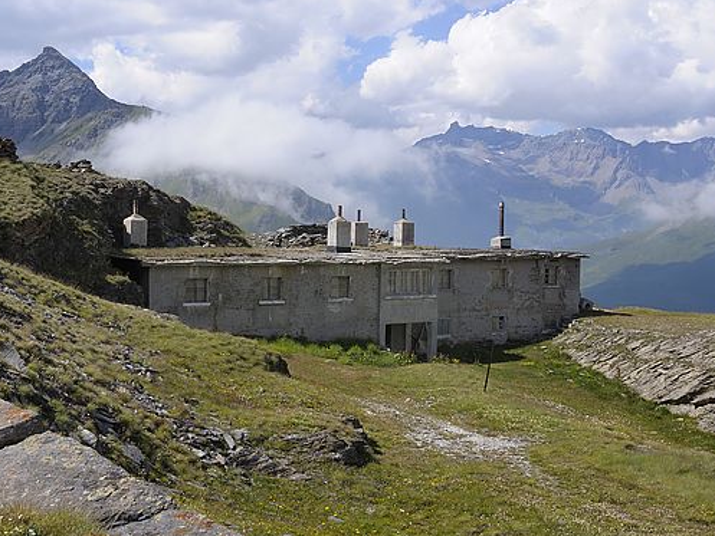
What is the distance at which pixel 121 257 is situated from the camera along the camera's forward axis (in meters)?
43.6

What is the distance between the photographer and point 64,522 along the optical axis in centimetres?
851

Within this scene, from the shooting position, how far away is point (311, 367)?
3673cm

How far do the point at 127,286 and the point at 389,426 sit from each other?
19.8 m

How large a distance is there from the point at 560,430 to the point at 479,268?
2638 cm

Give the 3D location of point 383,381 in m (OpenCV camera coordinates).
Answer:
(1.22, 5.44, 36.97)

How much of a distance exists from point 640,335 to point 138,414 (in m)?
39.9

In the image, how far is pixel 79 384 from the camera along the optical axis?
58.1 feet

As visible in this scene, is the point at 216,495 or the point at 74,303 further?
the point at 74,303

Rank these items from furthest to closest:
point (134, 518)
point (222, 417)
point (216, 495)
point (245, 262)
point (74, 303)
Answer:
point (245, 262)
point (74, 303)
point (222, 417)
point (216, 495)
point (134, 518)

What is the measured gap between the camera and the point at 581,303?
62.2m

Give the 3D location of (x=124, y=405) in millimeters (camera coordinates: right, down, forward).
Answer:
(-5463, 3240, 17924)

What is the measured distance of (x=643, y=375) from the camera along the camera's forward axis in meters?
45.8

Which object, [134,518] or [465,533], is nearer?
[134,518]

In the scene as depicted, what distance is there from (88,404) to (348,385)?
18061mm

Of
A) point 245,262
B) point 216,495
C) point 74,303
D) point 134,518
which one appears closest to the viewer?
point 134,518

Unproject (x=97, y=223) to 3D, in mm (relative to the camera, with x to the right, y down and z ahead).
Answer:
(-16220, -2758, 47455)

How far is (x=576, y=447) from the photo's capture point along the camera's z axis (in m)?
26.6

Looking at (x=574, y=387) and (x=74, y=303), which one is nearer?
(x=74, y=303)

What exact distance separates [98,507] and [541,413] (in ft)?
85.7

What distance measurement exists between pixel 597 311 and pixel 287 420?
154 ft

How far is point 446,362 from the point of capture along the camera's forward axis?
158 feet

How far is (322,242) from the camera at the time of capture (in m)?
65.0
